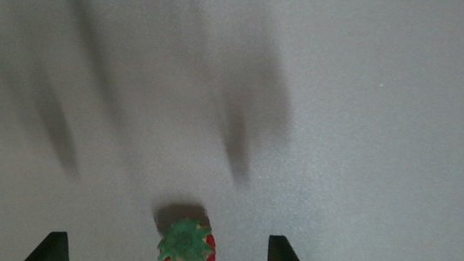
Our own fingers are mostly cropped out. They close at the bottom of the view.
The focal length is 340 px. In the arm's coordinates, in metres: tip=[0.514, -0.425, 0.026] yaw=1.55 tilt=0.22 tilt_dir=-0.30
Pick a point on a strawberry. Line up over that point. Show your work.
Strawberry: at (186, 248)
Spot straight below the gripper: (175, 218)
Offset right in the image ≈ 0.006 m
Offset up in the image ≈ -0.012 m
Image right, in the arm's axes = (cos(yaw), sin(yaw)) = (cos(1.55), sin(1.55)) = (0.021, 1.000)
Image up, in the arm's axes = (-sin(yaw), cos(yaw)) = (-1.000, 0.021)
Move = offset right × image right + offset up × image up = 0.006 × (0.021, 1.000) + (-0.012) × (-1.000, 0.021) = (0.012, 0.006) m
Target = tip + move = (0.514, -0.425) + (0.012, 0.006) = (0.526, -0.419) m
Distance to move = √(0.012² + 0.006²) = 0.013 m
Lined up to begin with (within 0.02 m)? 0.013 < 0.02, so yes
